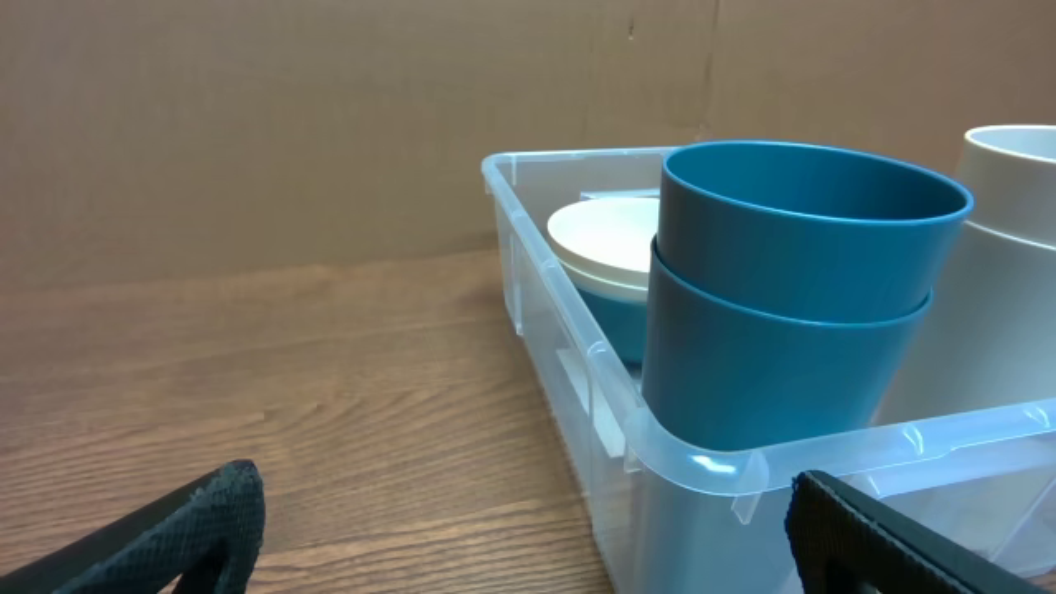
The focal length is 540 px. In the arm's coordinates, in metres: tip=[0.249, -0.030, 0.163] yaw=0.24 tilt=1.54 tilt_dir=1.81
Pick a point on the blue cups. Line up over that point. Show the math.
Blue cups: at (792, 297)
Where the gripper would land: below the image
Error right in the image ≈ 0.073 m
Error up in the image ≈ 0.062 m
Image right, in the arm's axes = (cos(yaw), sin(yaw)) = (cos(0.24), sin(0.24)) = (0.971, 0.238)
Image up, in the arm's axes = (-sin(yaw), cos(yaw)) = (-0.238, 0.971)
Move = error right * image right + error up * image up = 0.073 * (0.971, 0.238) + 0.062 * (-0.238, 0.971) = (0.056, 0.078) m
New position = tip + move = (0.249, -0.030) + (0.056, 0.078) = (0.305, 0.048) m
Distance to move = sqrt(0.056^2 + 0.078^2) = 0.096 m
Already lined up (within 0.02 m)? 0.096 >= 0.02, so no
